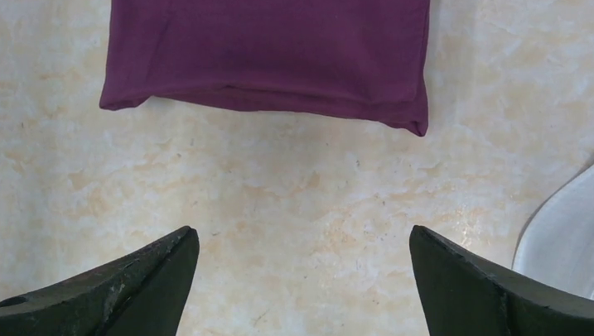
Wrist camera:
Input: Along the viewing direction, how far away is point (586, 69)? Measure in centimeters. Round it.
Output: 37 cm
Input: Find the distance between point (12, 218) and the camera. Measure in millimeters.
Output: 558 mm
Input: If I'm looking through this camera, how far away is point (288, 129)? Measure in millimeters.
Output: 453 mm
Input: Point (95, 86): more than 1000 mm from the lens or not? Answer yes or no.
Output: No
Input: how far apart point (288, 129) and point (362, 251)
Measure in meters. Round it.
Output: 0.17 m
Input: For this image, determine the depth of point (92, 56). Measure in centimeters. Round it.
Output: 54 cm
